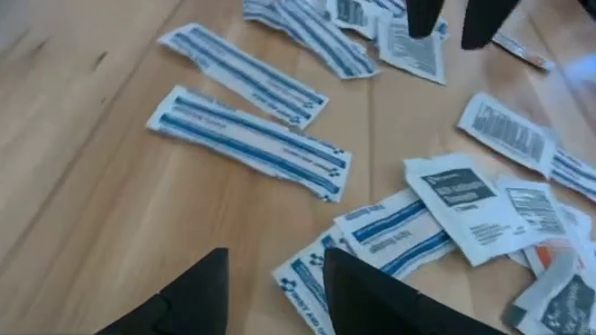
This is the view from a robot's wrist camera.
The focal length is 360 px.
Input: From the fingertips, how far forward (along the gripper axis) is the blue-striped white packet near (378, 235)? Answer in cm. No need to be exact. Number only.
Output: 3
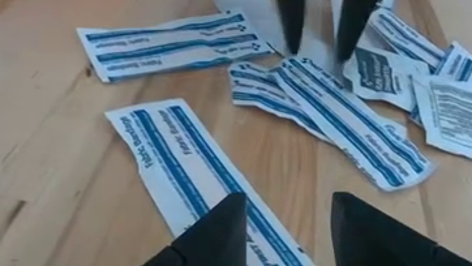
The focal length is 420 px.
Input: From the fingertips, how far forward (along the gripper axis) is the long blue-striped packet? Answer in cm. No need to be exact. Number only.
Output: 4
